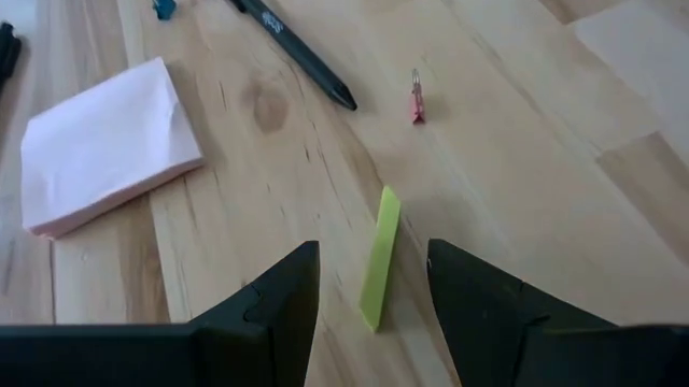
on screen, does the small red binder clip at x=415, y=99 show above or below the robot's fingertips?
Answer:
above
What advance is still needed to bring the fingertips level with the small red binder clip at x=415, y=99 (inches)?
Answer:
3 in
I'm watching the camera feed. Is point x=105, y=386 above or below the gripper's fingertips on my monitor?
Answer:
below
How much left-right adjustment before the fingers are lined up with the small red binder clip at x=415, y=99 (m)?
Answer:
0.02 m right
